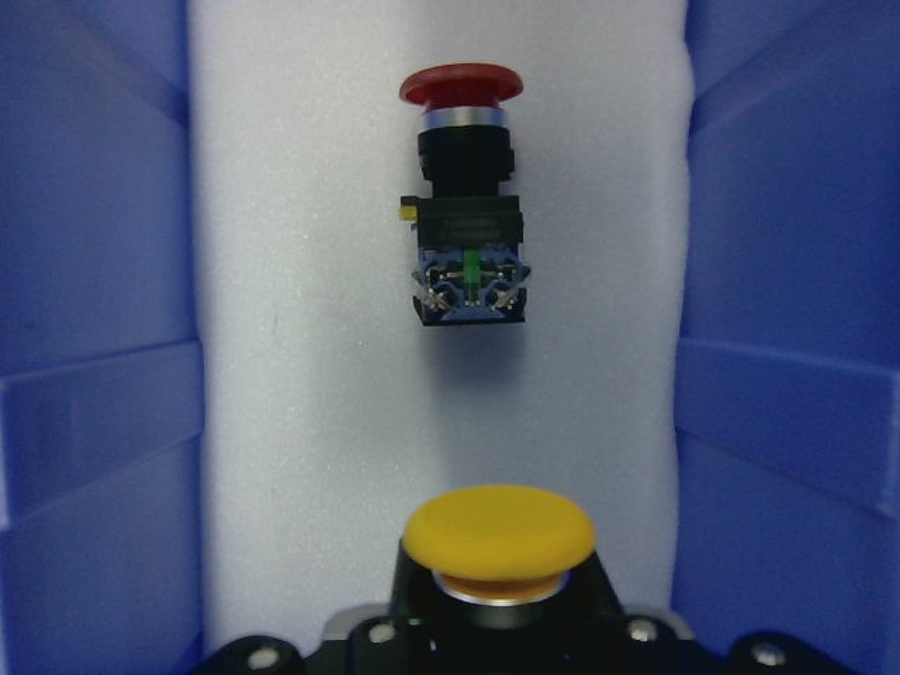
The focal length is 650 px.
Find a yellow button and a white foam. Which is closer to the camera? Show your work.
Yellow button: at (485, 533), depth: about 13.0 cm
White foam: at (352, 411), depth: about 23.2 cm
Comparison: 13.0 < 23.2
Closer: yellow button
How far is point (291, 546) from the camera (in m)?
0.233
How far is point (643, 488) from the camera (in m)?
0.236
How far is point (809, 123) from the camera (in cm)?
16.3
